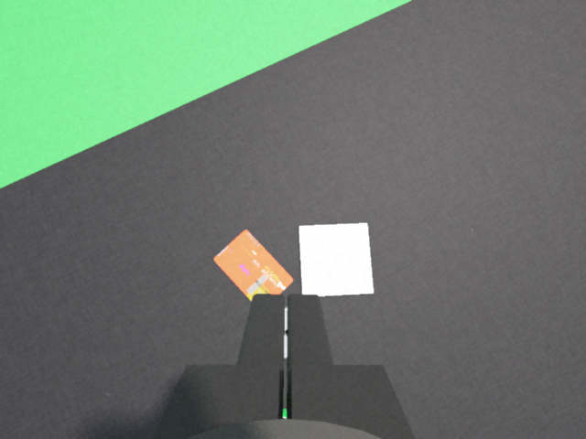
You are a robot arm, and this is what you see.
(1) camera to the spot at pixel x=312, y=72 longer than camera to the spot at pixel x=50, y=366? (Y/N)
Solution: Y
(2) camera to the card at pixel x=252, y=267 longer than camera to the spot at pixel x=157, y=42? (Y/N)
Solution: N
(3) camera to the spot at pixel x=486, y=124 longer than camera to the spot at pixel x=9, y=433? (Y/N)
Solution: Y
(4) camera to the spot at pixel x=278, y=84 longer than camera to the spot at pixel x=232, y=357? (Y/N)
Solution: Y
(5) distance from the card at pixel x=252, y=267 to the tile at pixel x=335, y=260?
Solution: 10.2 cm
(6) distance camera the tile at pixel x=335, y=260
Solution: 41.0 cm
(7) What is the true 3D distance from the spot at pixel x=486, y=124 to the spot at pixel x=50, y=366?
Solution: 61.8 cm
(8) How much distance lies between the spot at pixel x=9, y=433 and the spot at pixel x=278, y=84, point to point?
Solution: 51.3 cm
